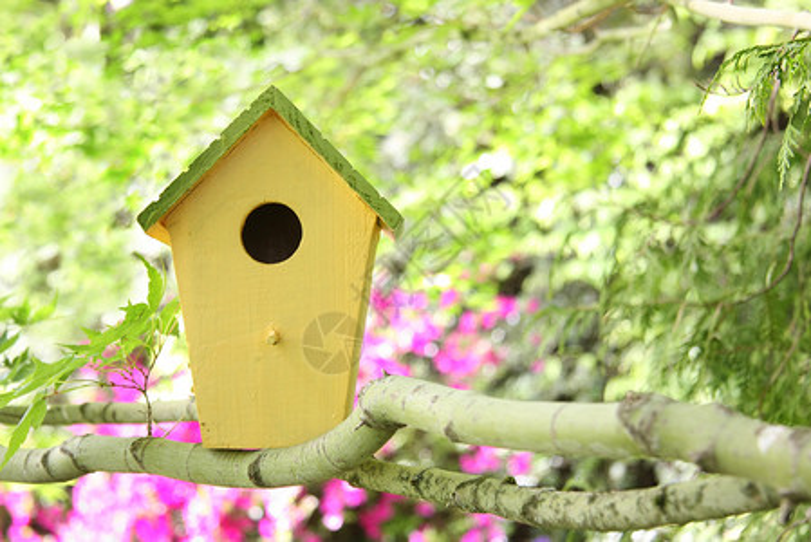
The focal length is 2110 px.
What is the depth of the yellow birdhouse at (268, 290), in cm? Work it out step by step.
Opposite edges: (271, 86), (268, 449)
True size ≈ 20.3 cm
Size in pixels = √((271 - 268)² + (449 - 86)²) = 363 px
Depth = focal length · true size / size in pixels = 2110 · 20.3 / 363 = 118.0 cm
